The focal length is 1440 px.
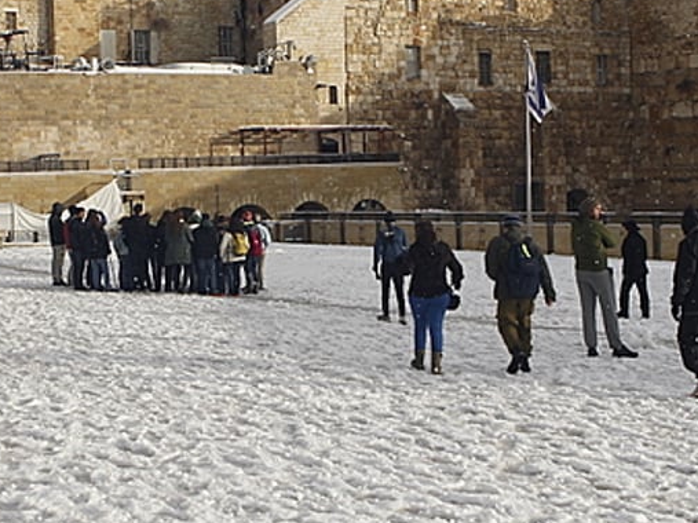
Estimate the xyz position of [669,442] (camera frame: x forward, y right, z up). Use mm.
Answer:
(8219, 1776, -998)

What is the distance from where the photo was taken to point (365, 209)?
122 ft

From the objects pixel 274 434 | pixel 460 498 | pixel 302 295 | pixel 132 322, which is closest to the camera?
pixel 460 498

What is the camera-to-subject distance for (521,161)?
138 ft

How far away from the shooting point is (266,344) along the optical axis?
498 inches

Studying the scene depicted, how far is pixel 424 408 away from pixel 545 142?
1310 inches

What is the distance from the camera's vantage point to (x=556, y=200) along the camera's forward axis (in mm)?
41676

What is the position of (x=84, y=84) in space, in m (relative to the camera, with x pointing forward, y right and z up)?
(35.77, -6.63, 4.43)

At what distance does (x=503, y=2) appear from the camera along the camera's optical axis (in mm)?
41803

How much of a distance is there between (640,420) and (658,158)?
3353 cm

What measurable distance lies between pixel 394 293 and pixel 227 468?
9.49 meters

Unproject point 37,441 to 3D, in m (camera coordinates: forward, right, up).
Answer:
(8.20, -1.76, -1.02)

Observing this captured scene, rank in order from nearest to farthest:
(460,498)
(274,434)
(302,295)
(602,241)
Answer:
(460,498), (274,434), (602,241), (302,295)

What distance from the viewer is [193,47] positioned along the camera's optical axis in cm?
4333

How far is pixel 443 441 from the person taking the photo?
8251 millimetres

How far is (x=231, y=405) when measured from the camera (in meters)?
9.41

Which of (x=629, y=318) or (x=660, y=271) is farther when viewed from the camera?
(x=660, y=271)

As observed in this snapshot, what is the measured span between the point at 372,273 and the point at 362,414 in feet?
38.4

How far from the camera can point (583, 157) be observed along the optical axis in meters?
42.4

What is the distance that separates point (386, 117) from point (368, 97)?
2.68 feet

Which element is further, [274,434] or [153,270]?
[153,270]

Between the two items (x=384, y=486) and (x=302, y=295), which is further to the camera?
(x=302, y=295)

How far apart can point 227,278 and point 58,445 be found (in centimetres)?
993
